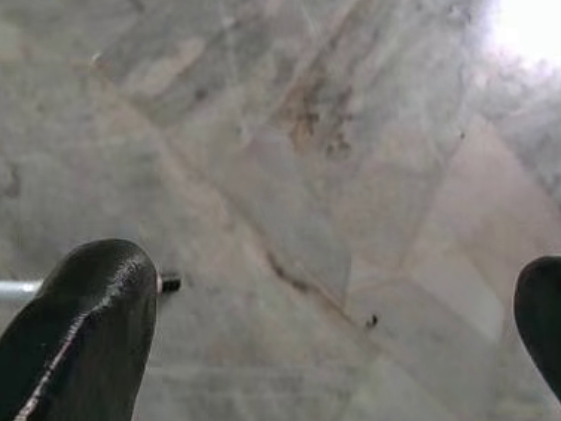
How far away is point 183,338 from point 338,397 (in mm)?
215

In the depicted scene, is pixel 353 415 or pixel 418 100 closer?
pixel 353 415

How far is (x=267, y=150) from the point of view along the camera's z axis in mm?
966

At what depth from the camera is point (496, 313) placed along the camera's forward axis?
85.9cm

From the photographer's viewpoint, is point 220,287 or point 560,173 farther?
point 560,173

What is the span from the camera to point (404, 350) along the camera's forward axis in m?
0.809

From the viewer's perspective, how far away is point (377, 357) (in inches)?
31.43

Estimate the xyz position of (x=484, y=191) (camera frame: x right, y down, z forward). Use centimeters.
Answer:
(33.8, -3.1, 98.3)

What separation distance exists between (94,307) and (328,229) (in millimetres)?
829

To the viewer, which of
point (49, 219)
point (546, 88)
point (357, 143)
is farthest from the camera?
point (546, 88)

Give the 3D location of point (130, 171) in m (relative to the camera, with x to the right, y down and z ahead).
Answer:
(-0.222, -0.056, 0.911)

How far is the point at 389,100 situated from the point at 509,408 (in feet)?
1.818

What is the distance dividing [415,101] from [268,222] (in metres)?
0.380

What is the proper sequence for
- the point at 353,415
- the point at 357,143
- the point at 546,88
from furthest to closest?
the point at 546,88 → the point at 357,143 → the point at 353,415

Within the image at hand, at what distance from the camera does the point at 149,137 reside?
3.116 ft

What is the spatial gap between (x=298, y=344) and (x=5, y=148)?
20.37 inches

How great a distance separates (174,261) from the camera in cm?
83.9

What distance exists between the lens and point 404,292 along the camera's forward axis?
0.858 meters

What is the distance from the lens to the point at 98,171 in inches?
35.62

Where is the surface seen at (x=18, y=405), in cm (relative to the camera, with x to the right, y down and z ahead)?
(-2.6, 1.9, 5.9)

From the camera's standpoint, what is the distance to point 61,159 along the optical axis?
2.981ft

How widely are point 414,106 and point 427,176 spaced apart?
6.09 inches
